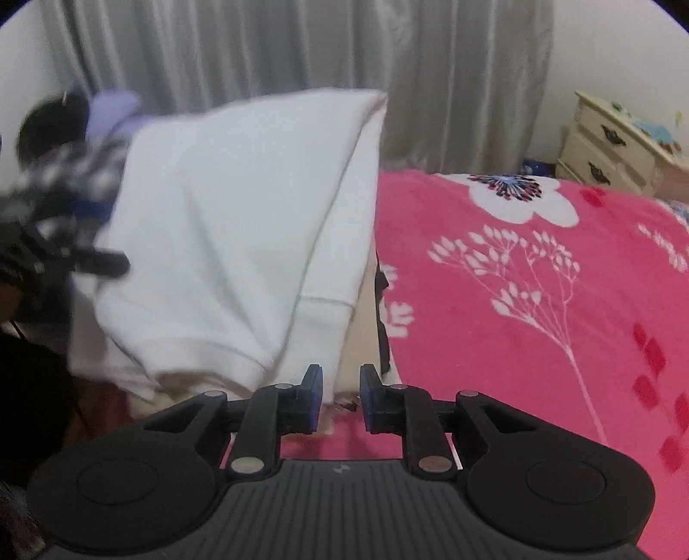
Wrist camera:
Operator: Would you say point (377, 66) is behind point (72, 201), depth-wise, from the camera's view?
A: No B: Yes
Robot: B
Operator: Point (336, 50) or the garment at (241, 232), farther from camera?
A: the garment at (241, 232) B: point (336, 50)
Robot: B
Operator: What's nearer the camera in this picture, point (398, 203) or point (362, 278)?
A: point (362, 278) B: point (398, 203)
Robot: A
Operator: Which is at a greater distance from the camera, point (121, 362) or point (452, 224)?
A: point (452, 224) B: point (121, 362)
Robot: A
